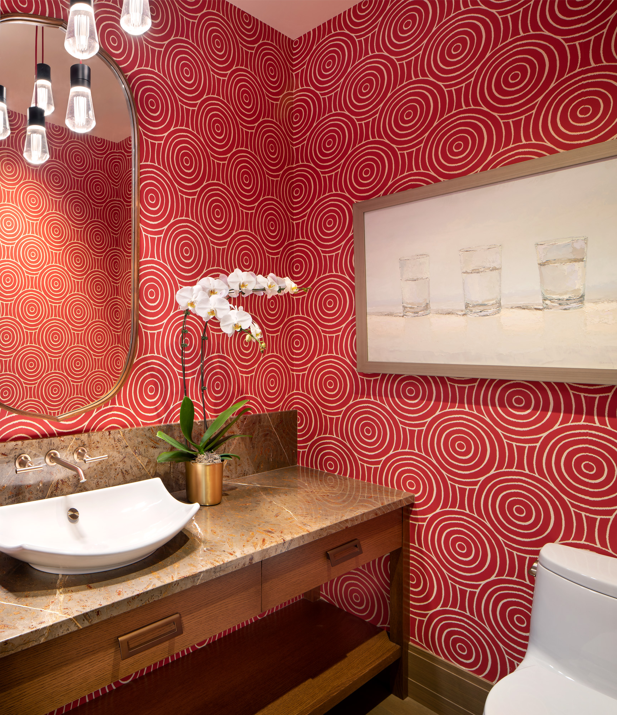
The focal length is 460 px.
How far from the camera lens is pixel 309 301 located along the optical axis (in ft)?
6.91

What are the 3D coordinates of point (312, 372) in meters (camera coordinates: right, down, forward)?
(0.02, 0.07, 2.10)

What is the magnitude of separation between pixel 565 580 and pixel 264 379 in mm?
1294

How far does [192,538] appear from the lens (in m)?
1.27

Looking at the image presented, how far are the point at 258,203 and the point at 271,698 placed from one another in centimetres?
182

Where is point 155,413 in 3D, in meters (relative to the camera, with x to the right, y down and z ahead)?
(-0.55, 0.20, 1.66)

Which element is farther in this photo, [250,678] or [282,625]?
[282,625]

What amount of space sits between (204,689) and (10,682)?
0.77 metres

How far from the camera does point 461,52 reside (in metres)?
1.59

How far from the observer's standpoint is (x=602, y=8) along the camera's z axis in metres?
1.30

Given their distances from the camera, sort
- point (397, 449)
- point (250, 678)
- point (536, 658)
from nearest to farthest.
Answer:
1. point (536, 658)
2. point (250, 678)
3. point (397, 449)

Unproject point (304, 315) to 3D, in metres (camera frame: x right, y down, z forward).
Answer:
(-0.02, -0.19, 2.12)

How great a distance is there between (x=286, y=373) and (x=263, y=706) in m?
1.23

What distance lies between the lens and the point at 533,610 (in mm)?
1310

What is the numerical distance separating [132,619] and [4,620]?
0.80 ft

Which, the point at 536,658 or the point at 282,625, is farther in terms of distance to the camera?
the point at 282,625

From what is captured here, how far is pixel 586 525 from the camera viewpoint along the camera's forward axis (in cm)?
134

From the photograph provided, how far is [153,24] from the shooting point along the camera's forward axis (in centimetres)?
167

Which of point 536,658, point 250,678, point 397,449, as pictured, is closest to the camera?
point 536,658

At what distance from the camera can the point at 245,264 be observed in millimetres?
1972

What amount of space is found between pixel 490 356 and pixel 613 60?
888 mm

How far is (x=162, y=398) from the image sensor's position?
5.53ft
